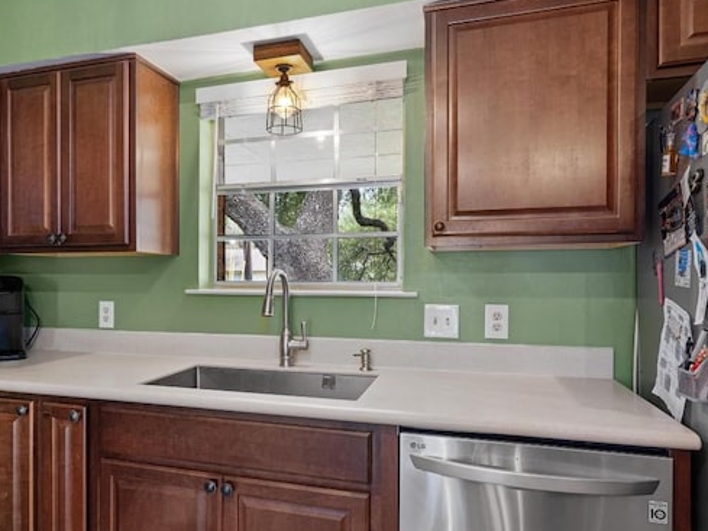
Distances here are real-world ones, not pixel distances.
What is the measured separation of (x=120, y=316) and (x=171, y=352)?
30 cm

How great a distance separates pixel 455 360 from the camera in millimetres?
1944

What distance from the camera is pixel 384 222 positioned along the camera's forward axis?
83.6 inches

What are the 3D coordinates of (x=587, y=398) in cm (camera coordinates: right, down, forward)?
(66, 38, 156)

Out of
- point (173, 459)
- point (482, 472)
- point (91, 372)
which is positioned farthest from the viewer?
point (91, 372)

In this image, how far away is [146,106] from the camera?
2015 mm

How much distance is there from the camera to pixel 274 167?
224 centimetres

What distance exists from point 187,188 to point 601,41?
5.23 feet

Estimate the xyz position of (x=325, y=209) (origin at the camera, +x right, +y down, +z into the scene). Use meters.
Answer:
(-0.12, -0.23, 2.19)

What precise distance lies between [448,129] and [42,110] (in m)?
1.59

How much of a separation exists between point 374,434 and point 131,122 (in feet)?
4.79

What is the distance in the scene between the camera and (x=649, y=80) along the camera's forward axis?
1556mm

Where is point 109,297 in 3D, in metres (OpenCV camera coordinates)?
(-1.11, 0.14, 2.28)

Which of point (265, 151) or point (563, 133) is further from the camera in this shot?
point (265, 151)

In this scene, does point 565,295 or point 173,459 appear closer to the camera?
point 173,459

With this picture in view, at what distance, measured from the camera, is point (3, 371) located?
1777mm

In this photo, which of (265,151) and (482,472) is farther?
(265,151)

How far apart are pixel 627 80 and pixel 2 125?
227 centimetres

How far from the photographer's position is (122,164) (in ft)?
6.38

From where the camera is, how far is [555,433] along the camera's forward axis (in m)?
1.27

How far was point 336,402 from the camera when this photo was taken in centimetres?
142

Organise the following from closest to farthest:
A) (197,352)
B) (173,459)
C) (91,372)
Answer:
(173,459)
(91,372)
(197,352)

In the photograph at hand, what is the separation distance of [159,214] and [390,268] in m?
0.97
